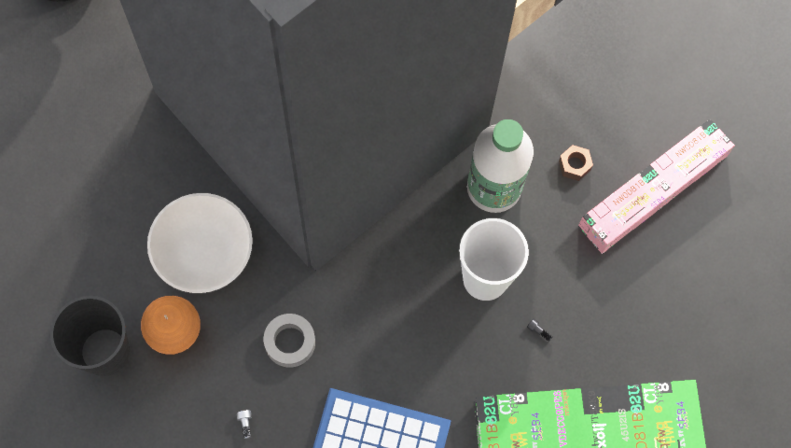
The actual distance between the nut @ (580, 155) and the cup @ (492, 258) is close to 16 cm.
The 3D distance between the bolt @ (244, 422) and the point at (238, 247) comes to 19 cm.
The distance between the lens and the cup @ (492, 258) is 144 cm.
The range from the camera to the bolt @ (244, 422) is 138 cm.
The actual distance between the point at (682, 387) and the point at (157, 253) is close to 57 cm.
The straight-line distance between the point at (744, 193) and the point at (496, 31) is 41 cm.
